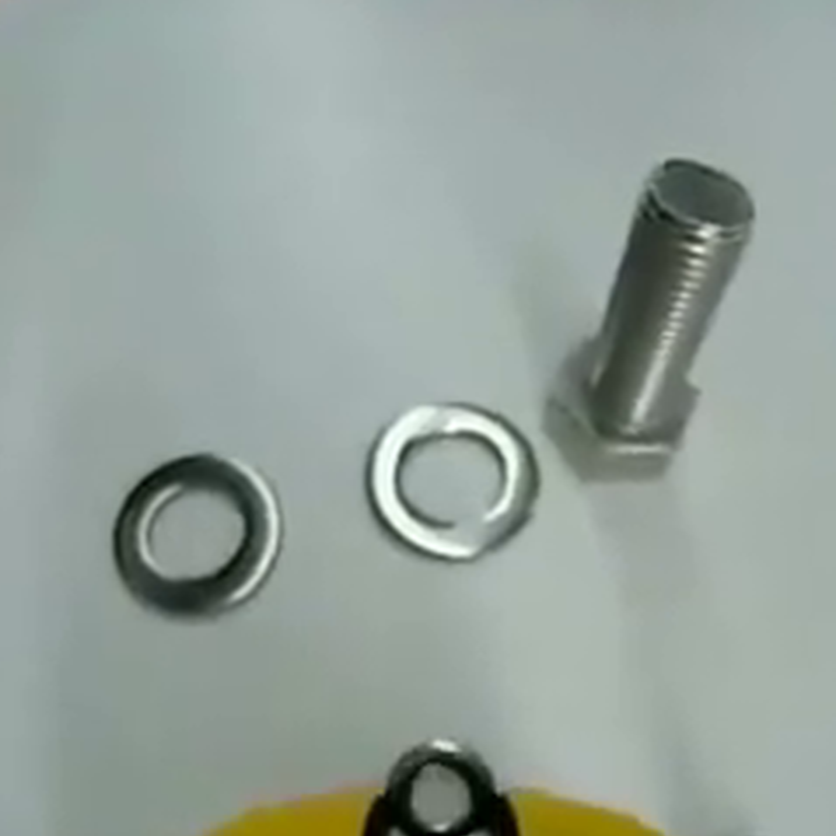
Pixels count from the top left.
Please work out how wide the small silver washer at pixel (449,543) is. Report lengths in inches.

~1.4 inches.

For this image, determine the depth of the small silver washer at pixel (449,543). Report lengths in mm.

~148 millimetres.

